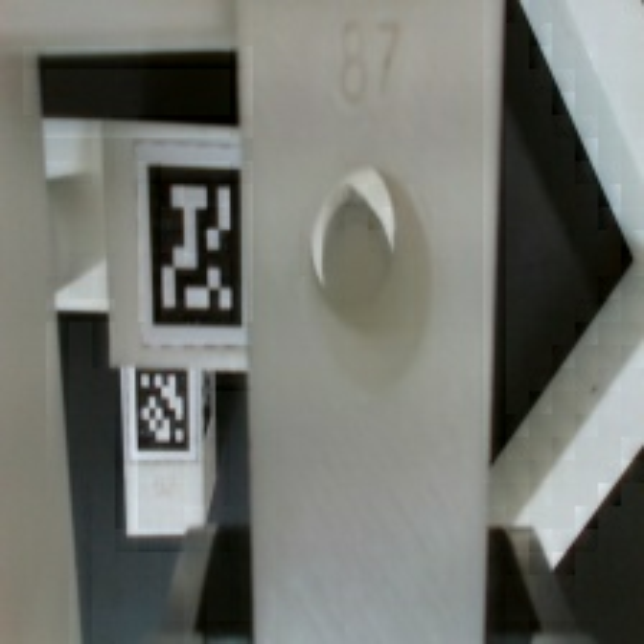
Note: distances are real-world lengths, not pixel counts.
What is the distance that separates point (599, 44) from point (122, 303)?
0.16 m

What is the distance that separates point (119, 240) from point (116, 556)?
0.489 feet

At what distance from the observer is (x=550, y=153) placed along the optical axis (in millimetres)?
195

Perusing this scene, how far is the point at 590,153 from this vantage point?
19.3 centimetres

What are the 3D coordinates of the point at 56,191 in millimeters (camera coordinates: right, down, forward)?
(-63, -16, 106)

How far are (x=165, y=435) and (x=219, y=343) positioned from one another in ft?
0.29

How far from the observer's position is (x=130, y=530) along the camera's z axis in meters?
0.18

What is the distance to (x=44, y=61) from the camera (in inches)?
7.49

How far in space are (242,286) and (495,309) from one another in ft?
0.45

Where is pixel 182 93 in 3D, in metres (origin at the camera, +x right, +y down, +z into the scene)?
(-0.061, -0.053, 0.192)

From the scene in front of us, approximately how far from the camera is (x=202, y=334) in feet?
0.34

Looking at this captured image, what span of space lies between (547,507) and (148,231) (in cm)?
16.4

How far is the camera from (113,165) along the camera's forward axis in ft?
0.32

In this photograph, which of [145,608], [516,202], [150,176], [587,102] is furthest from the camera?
[145,608]

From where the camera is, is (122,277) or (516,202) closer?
(122,277)

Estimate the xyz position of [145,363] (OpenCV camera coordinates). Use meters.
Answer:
(-0.041, 0.006, 0.103)

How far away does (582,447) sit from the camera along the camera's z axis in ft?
0.60

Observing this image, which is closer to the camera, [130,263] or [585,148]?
[130,263]

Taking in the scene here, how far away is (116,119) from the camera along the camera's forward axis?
194 mm

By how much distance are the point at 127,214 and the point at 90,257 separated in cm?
1.7

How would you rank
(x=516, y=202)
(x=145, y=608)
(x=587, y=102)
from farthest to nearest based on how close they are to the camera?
(x=145, y=608) > (x=516, y=202) > (x=587, y=102)

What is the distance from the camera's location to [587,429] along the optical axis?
0.18m
